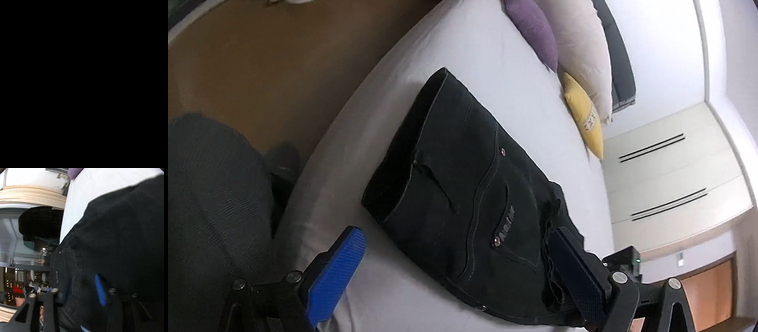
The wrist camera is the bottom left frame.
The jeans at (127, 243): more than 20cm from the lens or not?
no
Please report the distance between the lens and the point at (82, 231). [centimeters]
about 16.3cm
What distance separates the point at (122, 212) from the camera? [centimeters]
about 9.1cm
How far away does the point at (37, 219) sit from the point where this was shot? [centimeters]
about 93.5cm
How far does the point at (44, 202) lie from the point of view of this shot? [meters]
about 1.322m
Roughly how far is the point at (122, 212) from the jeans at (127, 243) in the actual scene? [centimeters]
about 4.7cm
